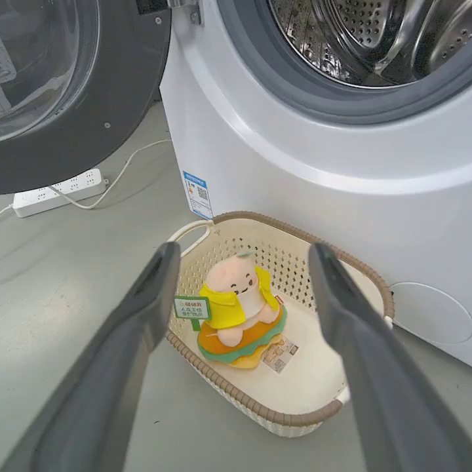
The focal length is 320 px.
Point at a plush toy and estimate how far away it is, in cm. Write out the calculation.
Pixel: (244, 326)
Endpoints: (241, 368), (244, 252)
Span in pixels = √((244 − 241)² + (368 − 252)²) = 116 px
Actual span ≈ 16.9 cm
Distance from the camera = focal length × actual span / span in pixels = 320 × 16.9 / 116 = 46.6 cm
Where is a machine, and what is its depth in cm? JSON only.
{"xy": [427, 126], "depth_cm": 31.3}
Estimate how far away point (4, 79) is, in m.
0.372
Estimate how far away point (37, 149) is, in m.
0.435
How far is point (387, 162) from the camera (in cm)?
36.0
